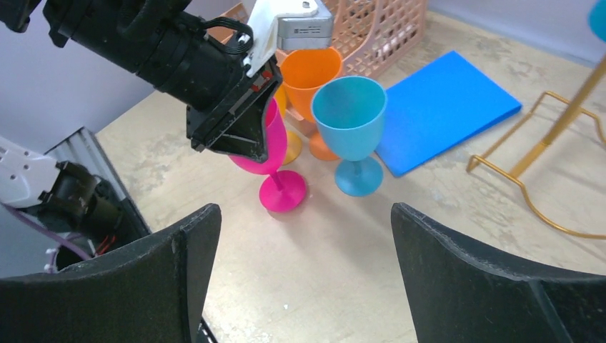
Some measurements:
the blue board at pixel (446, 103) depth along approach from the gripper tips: 32.9 centimeters.
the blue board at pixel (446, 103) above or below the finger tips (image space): Above.
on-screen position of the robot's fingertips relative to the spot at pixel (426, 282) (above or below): Above.
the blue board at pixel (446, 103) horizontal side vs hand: Right.
